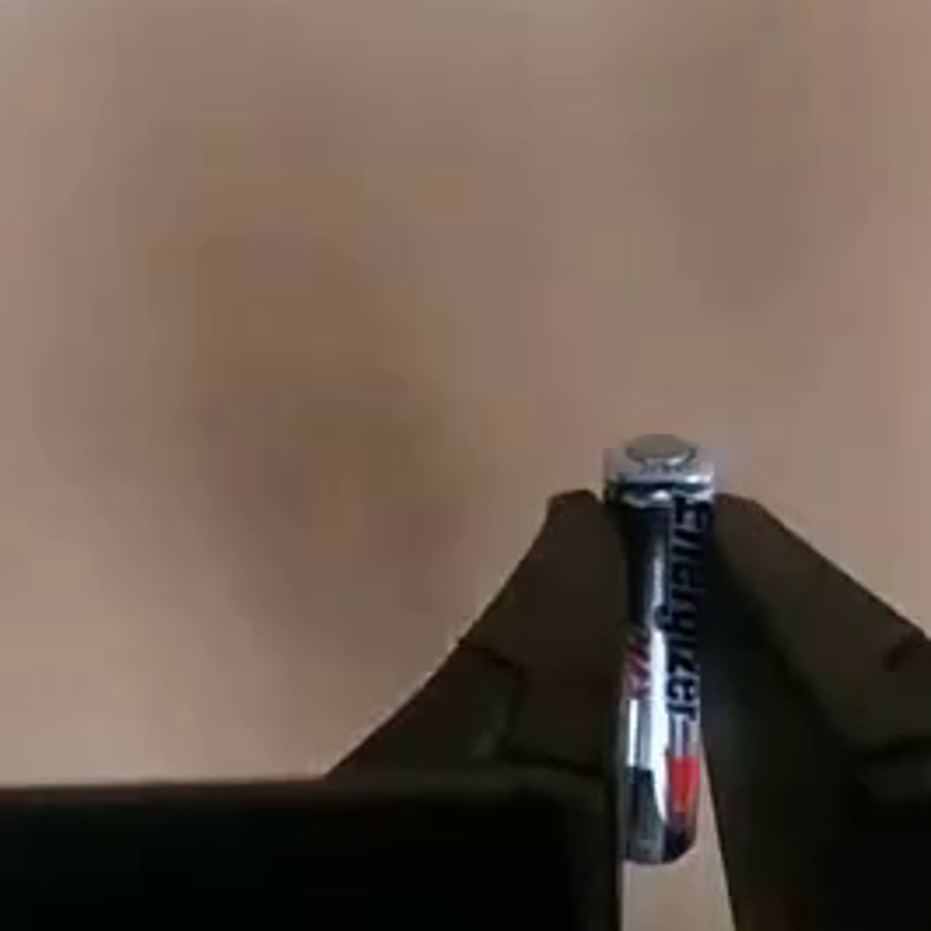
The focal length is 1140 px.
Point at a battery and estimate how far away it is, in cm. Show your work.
Position in the image: (659, 477)
Endpoints: (657, 435), (677, 854)
Apparent span = sqrt((677 - 657)^2 + (854 - 435)^2) = 419 px
Actual span ≈ 3.6 cm
Depth = focal length * actual span / apparent span = 1140 * 3.6 / 419 = 9.8 cm
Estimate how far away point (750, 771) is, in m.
0.074
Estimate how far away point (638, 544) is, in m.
0.094
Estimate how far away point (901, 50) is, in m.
0.123
